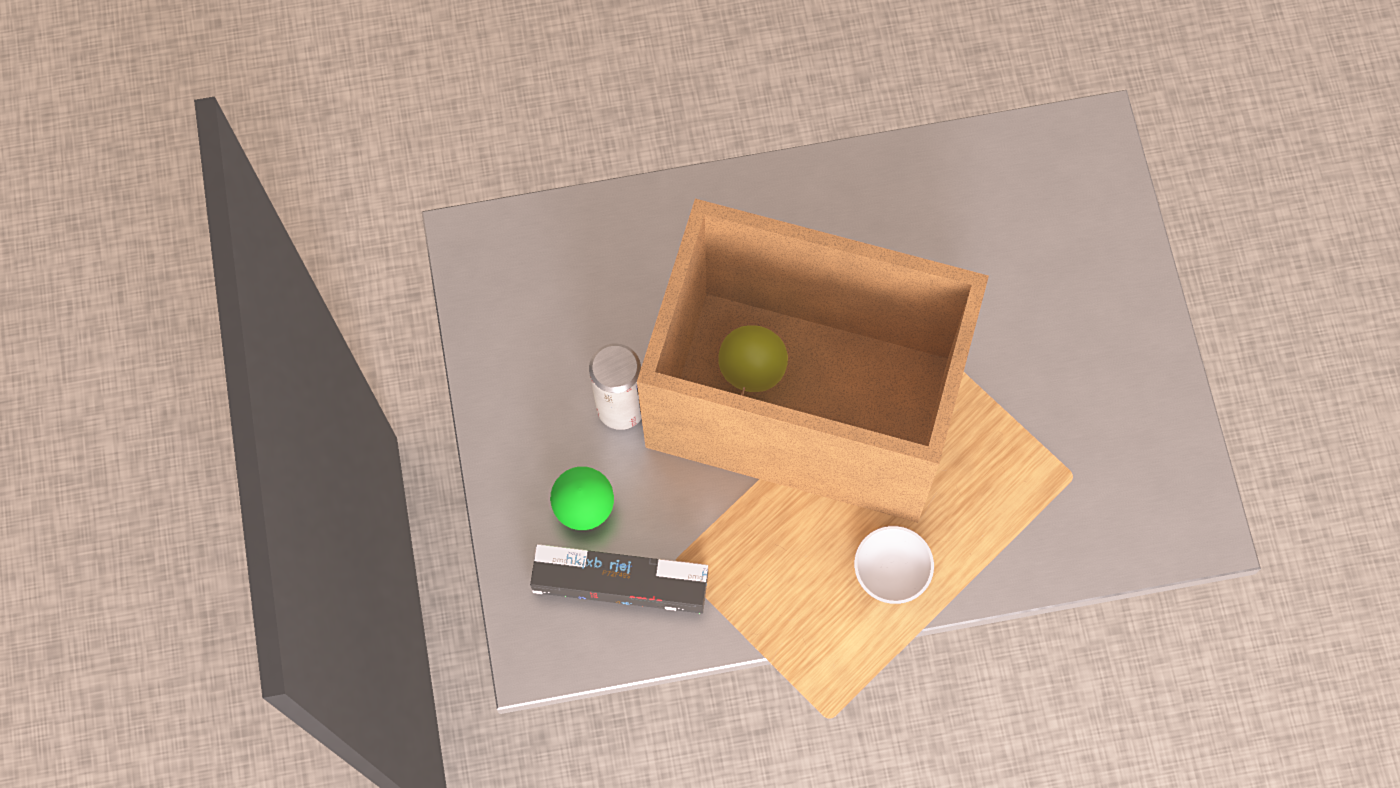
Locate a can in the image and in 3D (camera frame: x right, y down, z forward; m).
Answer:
[616, 385], at (-0.084, -0.009, 2.001)

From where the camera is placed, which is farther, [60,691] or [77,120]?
[77,120]

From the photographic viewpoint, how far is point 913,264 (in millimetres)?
1945

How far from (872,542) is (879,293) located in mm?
261

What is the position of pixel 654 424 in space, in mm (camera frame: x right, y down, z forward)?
(-47, 31, 2029)

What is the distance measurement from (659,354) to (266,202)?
49.3 centimetres

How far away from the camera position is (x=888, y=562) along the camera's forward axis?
207.2 centimetres

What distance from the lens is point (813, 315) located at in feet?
7.016

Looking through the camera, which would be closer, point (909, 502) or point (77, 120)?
point (909, 502)

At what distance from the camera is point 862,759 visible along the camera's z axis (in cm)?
280.9

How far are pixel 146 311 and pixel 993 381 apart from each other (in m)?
1.476

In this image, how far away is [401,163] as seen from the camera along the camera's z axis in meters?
3.110

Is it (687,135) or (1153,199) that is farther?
(687,135)

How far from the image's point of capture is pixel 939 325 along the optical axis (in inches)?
81.15

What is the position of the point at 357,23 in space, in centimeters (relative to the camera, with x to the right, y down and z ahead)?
(-55.1, -59.6, 318.9)

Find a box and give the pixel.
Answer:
(619, 578)

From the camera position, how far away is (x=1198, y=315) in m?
3.014

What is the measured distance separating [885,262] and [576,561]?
1.452 ft

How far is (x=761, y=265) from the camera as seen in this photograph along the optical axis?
6.717 ft
